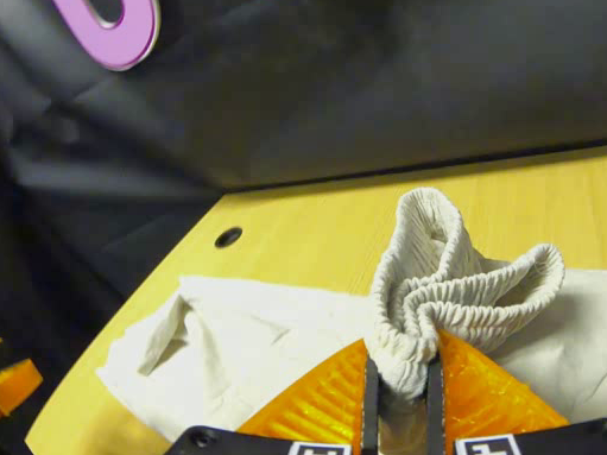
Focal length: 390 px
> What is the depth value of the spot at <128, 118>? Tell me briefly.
The spot at <128, 118> sits 69.7 cm from the camera.
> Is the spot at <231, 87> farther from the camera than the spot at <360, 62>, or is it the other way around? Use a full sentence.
Between the spot at <360, 62> and the spot at <231, 87>, the one that lies farther from the camera is the spot at <231, 87>.
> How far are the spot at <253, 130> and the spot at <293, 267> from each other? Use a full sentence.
A string stretched from the spot at <253, 130> to the spot at <293, 267> would measure 27.7 cm.
